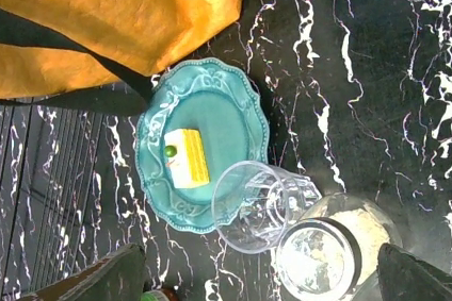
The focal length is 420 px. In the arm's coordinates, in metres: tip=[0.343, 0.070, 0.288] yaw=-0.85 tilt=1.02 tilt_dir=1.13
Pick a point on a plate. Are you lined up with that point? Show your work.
Plate: pixel (205, 95)
Spot straight below the gripper: (430, 228)
Error right in the picture ≈ -0.248 m
Error up in the picture ≈ 0.157 m
Picture right, in the arm's axes = (cos(yaw), sin(yaw)) = (cos(-0.85), sin(-0.85)) = (0.660, -0.751)
Picture up, in the arm's axes = (-sin(yaw), cos(yaw)) = (0.751, 0.660)
Move = error right × picture right + error up × picture up = -0.248 × (0.660, -0.751) + 0.157 × (0.751, 0.660) = (-0.046, 0.290) m
Goal = tip + move = (0.343, 0.070) + (-0.046, 0.290) = (0.297, 0.360) m
Length of the move = √((-0.046)² + 0.290²) = 0.294 m
Lined up (within 0.02 m)? 0.294 ≥ 0.02, so no
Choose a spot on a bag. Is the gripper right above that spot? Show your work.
Bag: pixel (131, 4)
Spot straight below the gripper: (430, 228)
Error right in the picture ≈ -0.259 m
Error up in the picture ≈ 0.231 m
Picture right, in the arm's axes = (cos(yaw), sin(yaw)) = (cos(-0.85), sin(-0.85)) = (0.660, -0.751)
Picture up, in the arm's axes = (-sin(yaw), cos(yaw)) = (0.751, 0.660)
Move = error right × picture right + error up × picture up = -0.259 × (0.660, -0.751) + 0.231 × (0.751, 0.660) = (0.003, 0.347) m
Goal = tip + move = (0.343, 0.070) + (0.003, 0.347) = (0.346, 0.417) m
Length of the move = √(0.003² + 0.347²) = 0.347 m
Lined up (within 0.02 m)? 0.347 ≥ 0.02, so no
